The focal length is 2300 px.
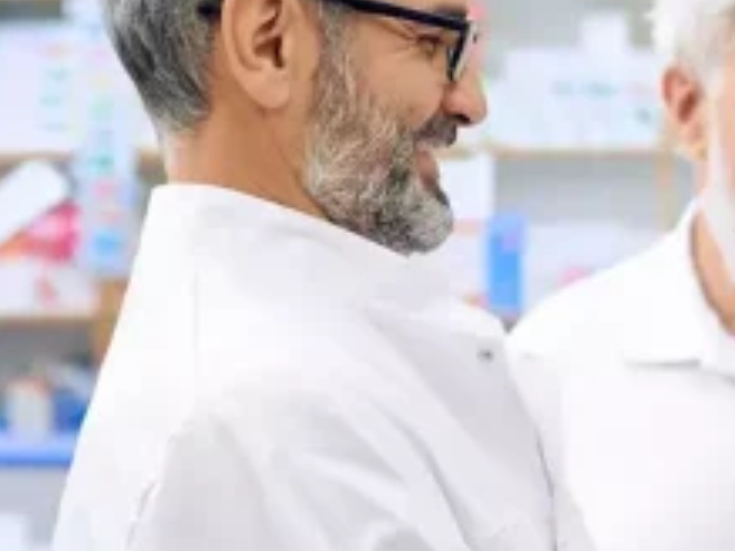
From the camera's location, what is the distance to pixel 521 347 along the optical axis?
2185 millimetres

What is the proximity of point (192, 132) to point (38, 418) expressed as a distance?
4.97 meters

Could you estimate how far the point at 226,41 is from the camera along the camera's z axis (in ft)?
4.18

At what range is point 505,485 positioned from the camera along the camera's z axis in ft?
4.27

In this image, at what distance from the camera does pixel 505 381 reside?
1363 millimetres

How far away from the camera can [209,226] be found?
1.28 metres

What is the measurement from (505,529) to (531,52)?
4.75 meters

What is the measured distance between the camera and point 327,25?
4.19 ft

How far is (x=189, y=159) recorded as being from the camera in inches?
52.3

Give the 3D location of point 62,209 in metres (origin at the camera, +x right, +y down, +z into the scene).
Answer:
(-0.78, -0.17, 5.97)

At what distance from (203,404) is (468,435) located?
0.64ft

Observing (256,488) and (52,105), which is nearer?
(256,488)

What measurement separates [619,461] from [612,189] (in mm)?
4158

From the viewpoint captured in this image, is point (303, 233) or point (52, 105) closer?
point (303, 233)

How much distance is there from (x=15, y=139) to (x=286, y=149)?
4.84 m

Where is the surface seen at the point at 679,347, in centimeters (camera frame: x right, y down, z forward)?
(29, 7, 209)

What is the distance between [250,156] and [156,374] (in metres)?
0.16

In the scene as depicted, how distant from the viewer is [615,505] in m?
2.02

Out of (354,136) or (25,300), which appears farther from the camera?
(25,300)

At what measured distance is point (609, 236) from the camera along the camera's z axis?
5.86 meters

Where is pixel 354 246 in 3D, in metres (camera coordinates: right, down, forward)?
(-0.01, -0.02, 1.29)
